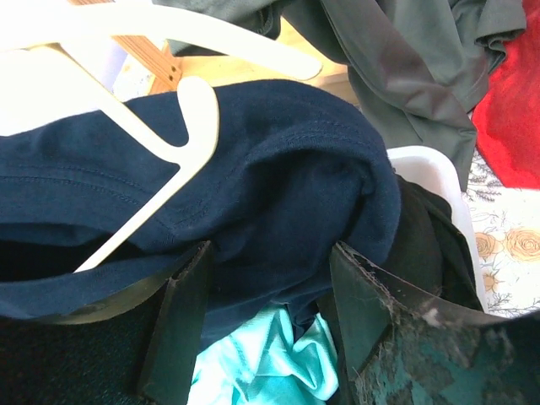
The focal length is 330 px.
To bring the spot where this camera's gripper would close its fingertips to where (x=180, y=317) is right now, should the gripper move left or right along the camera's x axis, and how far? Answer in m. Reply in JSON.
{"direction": "left", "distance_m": 0.027}

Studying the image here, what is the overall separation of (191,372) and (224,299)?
0.042m

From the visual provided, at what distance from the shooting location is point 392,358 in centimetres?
7.4

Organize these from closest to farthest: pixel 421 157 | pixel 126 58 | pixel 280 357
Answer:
1. pixel 280 357
2. pixel 421 157
3. pixel 126 58

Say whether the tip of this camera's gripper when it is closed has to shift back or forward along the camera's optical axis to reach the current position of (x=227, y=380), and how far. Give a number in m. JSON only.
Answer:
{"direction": "forward", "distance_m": 0.075}

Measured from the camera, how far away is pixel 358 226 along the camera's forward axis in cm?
13.8

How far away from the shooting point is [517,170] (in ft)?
1.097

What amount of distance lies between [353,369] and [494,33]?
40.5 cm

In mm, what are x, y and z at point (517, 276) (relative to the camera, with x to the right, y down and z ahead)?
(240, 69, 315)

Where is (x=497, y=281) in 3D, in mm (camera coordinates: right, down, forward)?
(224, 75, 321)

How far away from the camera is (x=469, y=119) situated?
36.1cm

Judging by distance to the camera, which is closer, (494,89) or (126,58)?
(494,89)

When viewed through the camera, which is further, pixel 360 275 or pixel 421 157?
pixel 421 157

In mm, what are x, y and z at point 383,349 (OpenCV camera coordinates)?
(28, 35, 80)

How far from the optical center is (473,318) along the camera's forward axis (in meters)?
0.061

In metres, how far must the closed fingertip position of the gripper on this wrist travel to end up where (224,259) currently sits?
0.020

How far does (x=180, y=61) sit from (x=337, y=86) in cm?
38.1

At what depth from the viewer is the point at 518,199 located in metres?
0.339

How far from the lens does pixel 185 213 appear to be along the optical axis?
130 millimetres

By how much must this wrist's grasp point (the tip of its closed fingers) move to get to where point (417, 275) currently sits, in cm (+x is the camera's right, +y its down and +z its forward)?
(8.2, 2.0, 3.2)

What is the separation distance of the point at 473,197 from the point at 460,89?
125 mm

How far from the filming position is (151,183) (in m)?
0.124

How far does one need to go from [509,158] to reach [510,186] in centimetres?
2.9

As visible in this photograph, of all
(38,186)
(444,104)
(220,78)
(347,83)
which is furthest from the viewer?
(220,78)

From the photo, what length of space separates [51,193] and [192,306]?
0.069 m

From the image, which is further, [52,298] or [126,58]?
[126,58]

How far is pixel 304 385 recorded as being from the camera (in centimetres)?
24.6
